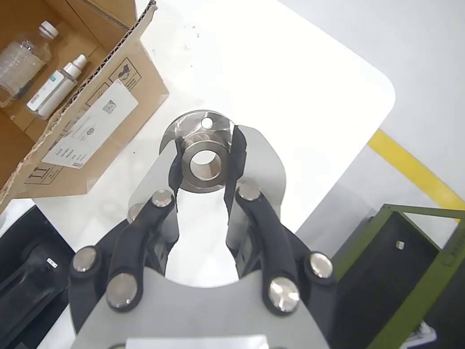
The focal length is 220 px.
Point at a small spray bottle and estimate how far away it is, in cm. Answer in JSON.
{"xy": [62, 80], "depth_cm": 37.8}
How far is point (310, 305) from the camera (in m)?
0.06
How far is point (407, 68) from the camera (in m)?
0.99
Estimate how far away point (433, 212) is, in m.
0.59
